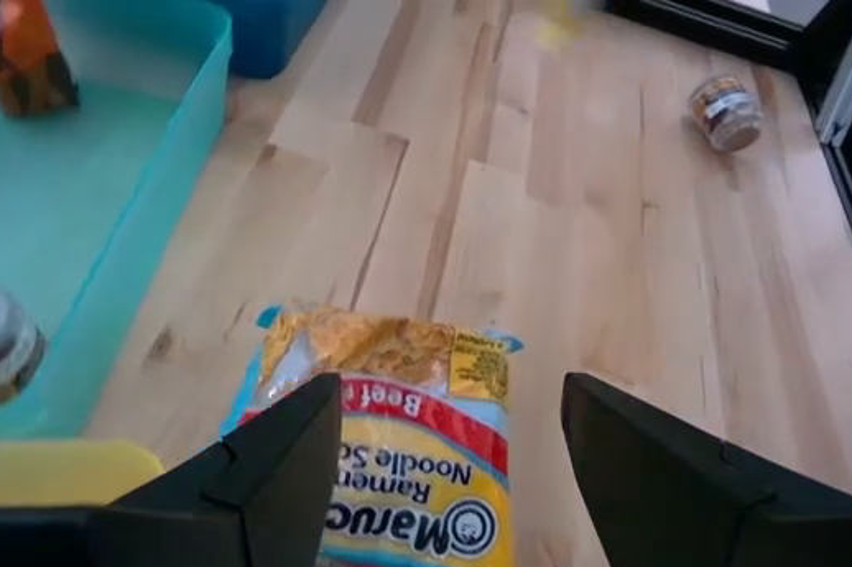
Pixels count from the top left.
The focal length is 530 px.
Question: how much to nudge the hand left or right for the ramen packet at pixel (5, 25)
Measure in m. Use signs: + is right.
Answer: -0.217

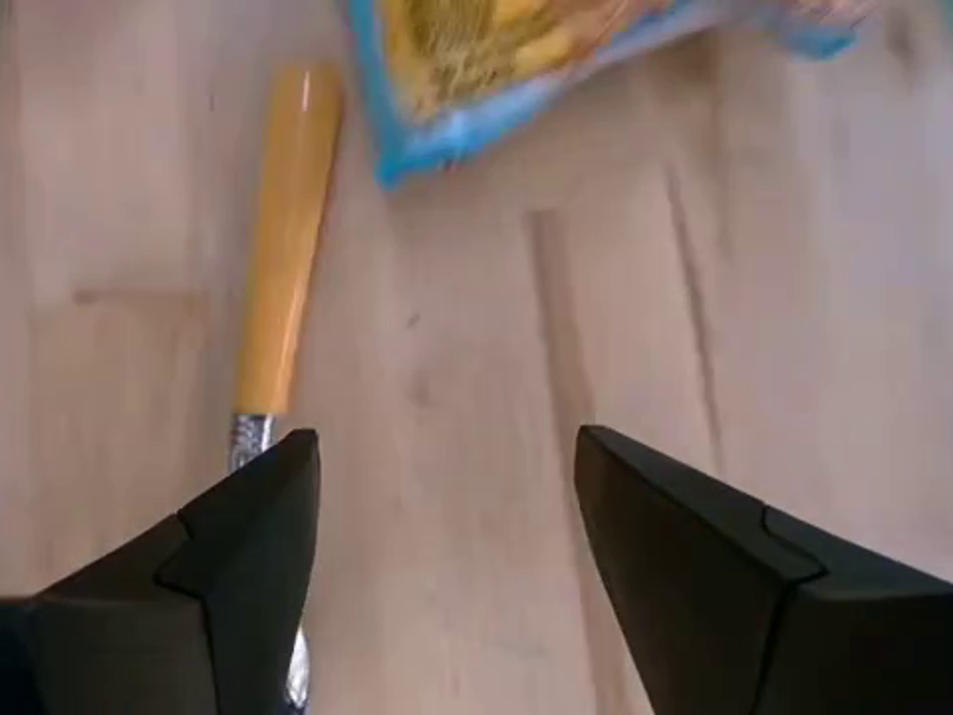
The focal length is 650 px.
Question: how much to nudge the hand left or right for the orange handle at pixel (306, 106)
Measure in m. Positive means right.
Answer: -0.036

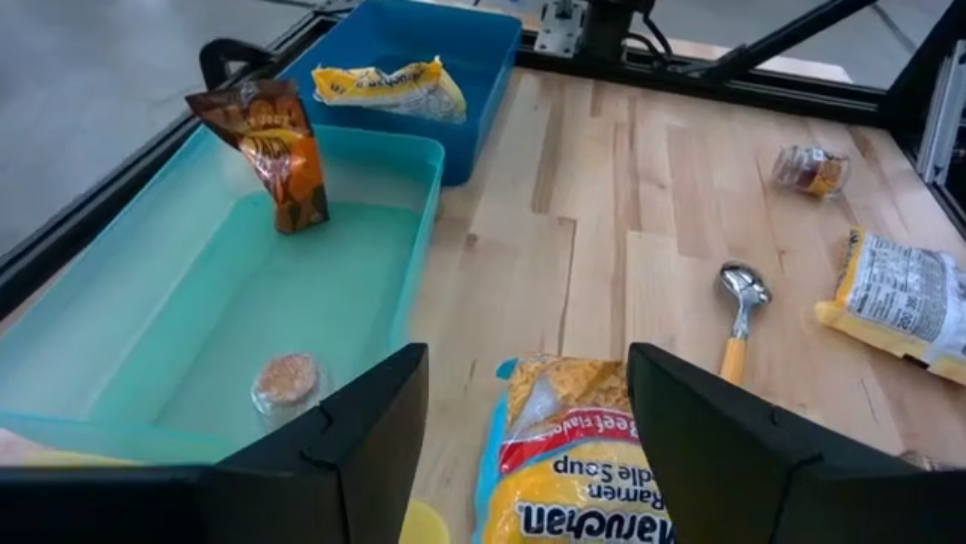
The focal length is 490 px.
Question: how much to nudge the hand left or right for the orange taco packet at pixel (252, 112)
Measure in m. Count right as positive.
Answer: -0.170

